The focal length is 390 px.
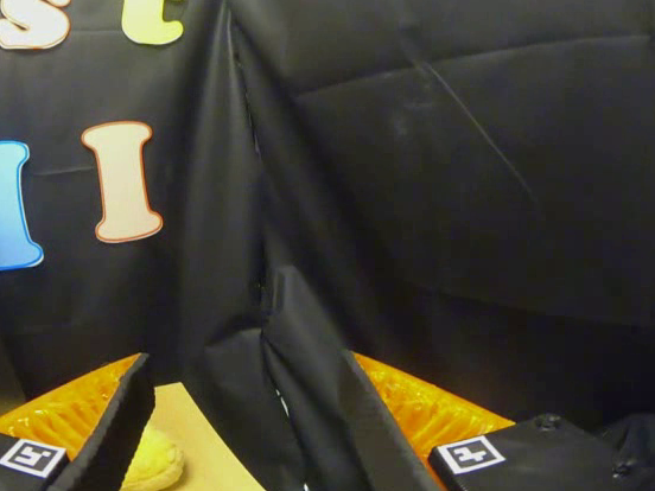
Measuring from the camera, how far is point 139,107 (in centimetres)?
77.6

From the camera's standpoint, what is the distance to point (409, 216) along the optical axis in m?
0.59

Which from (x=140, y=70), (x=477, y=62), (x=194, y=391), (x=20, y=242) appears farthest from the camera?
(x=194, y=391)

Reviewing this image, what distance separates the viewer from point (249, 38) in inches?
31.90

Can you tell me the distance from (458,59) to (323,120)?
0.30m

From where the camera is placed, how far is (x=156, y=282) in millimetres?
877

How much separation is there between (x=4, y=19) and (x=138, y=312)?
0.89 meters

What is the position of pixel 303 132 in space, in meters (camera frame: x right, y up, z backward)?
(-0.045, 0.263, -0.749)

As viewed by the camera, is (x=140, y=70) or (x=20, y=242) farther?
(x=140, y=70)

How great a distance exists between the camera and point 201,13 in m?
0.84

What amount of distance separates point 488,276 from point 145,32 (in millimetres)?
982

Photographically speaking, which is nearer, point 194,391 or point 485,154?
point 485,154

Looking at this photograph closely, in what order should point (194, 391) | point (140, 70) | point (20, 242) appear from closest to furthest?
1. point (20, 242)
2. point (140, 70)
3. point (194, 391)

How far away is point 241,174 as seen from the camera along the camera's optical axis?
3.046 feet

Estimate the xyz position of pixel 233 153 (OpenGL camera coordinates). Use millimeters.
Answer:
(-237, 266, -919)

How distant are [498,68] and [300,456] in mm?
1161

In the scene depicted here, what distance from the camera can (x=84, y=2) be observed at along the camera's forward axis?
60.7 centimetres

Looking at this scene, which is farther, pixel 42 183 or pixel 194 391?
pixel 194 391

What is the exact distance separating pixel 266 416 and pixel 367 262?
61.7 cm

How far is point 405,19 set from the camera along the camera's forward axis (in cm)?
47.8

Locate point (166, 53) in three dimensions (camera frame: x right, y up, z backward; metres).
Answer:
(-0.400, 0.565, -0.804)

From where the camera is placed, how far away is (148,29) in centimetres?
74.9

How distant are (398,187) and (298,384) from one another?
0.64 m
